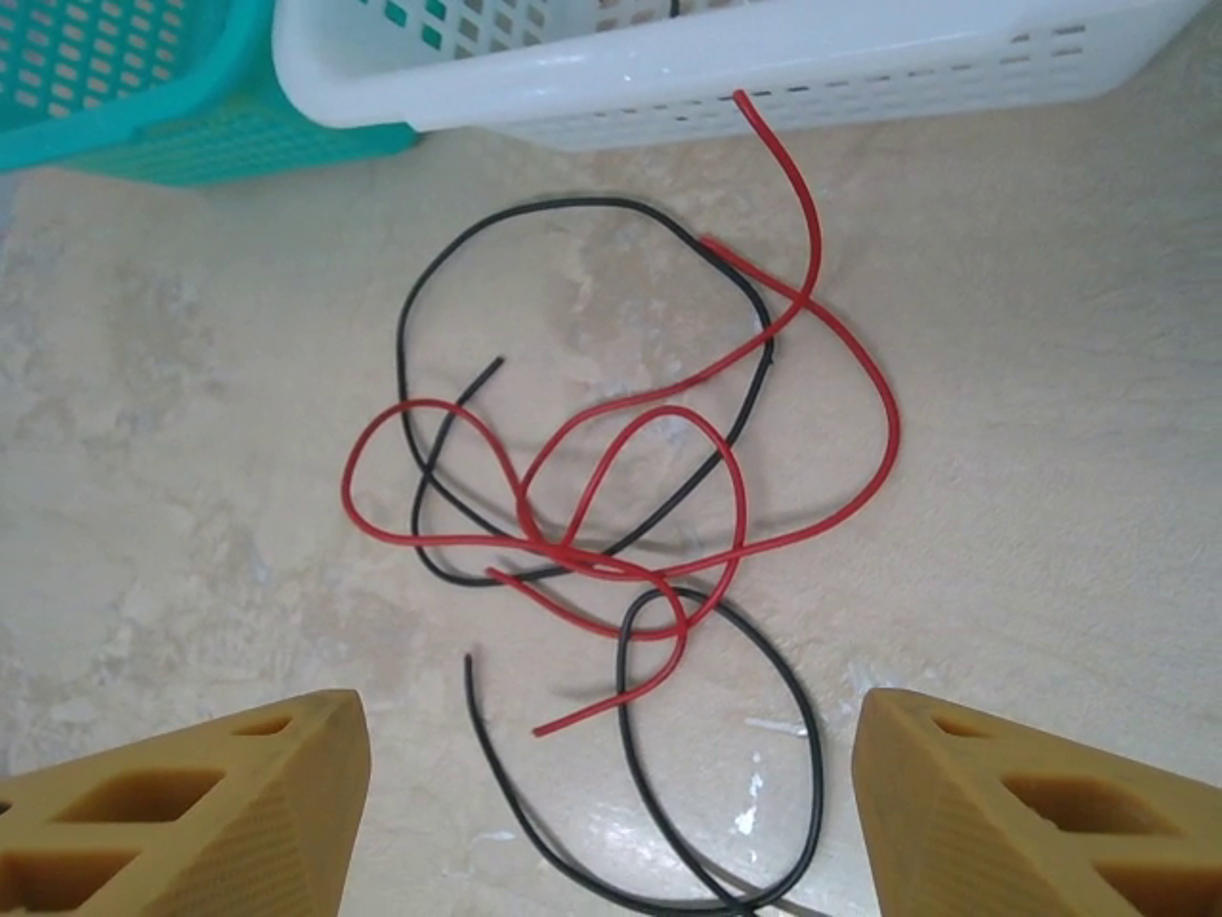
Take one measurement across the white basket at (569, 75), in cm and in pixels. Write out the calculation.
Real size ≈ 23.5 cm
Edges: (279, 74), (1133, 74)
Size in the image = 1133 - 279 = 854 px
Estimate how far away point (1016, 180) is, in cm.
21.9
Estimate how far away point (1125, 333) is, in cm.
20.1
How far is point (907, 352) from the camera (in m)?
0.23
